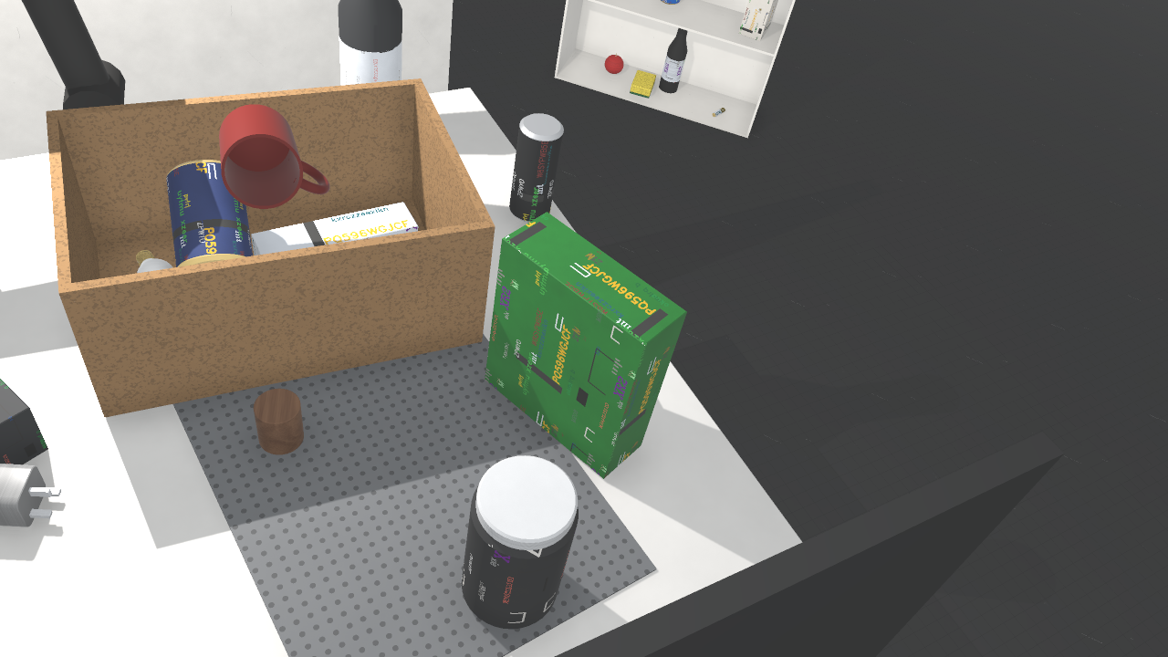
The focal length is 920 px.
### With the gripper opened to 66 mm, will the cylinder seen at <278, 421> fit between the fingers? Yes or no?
yes

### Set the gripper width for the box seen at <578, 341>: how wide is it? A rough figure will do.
188 mm

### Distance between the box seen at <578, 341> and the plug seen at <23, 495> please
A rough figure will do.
491 mm

